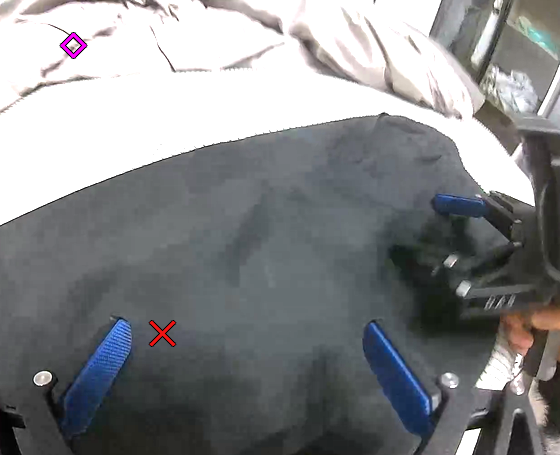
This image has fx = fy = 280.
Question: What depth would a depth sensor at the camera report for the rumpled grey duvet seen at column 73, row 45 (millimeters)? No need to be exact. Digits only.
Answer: 339

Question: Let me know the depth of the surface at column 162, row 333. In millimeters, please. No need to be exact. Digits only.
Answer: 144

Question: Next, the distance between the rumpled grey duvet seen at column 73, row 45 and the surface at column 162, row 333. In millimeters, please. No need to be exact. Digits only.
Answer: 565

